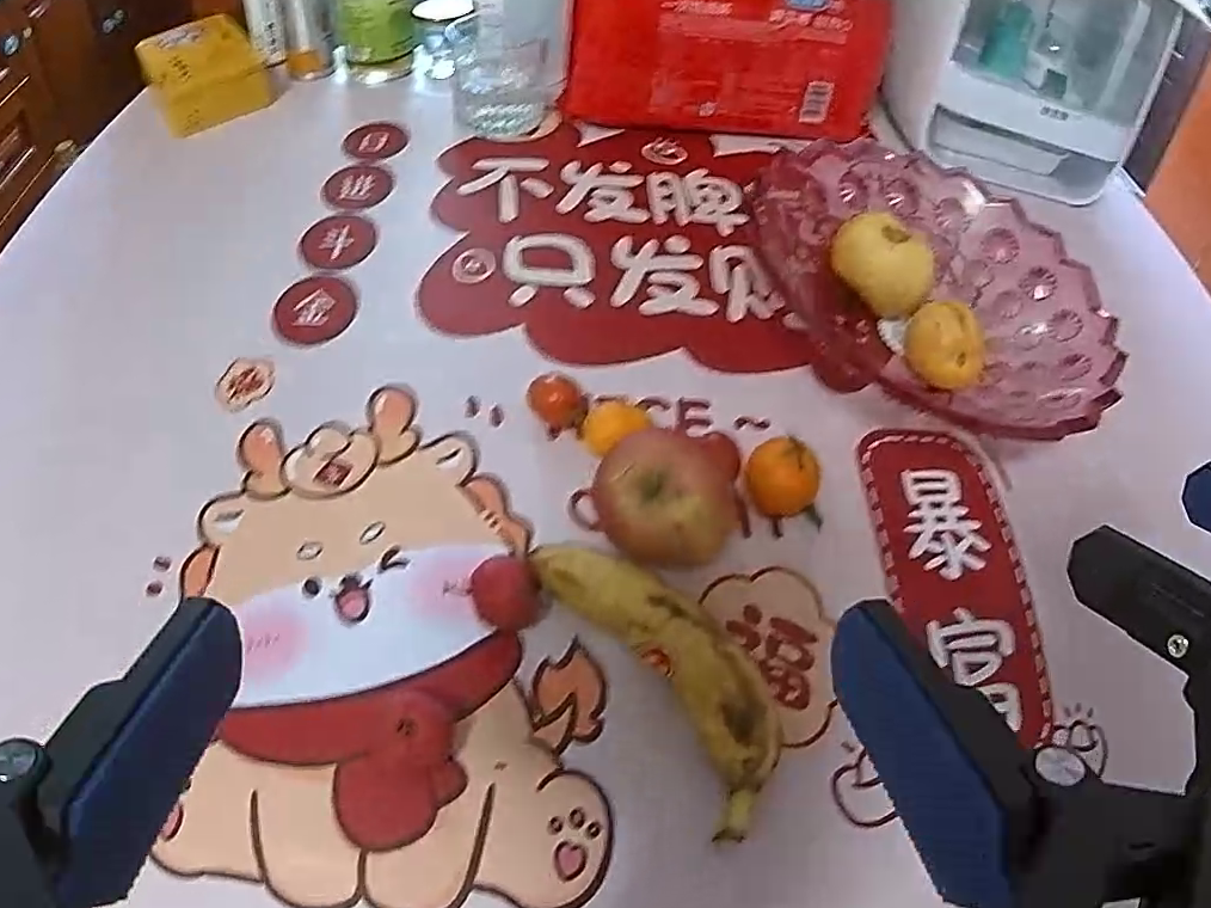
[request] If the small red fruit at (x=508, y=597) were pushed sideways until it fit snugly against the small orange at (x=780, y=474), which way would it travel in the photo, left or right? Return JSON.
[reply] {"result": "right"}
[request] Does nudging the small red fruit at (x=508, y=597) on its left side, as the camera sees it, move it closer or farther, relative to the small orange at (x=780, y=474)? Return JSON.
[reply] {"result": "closer"}
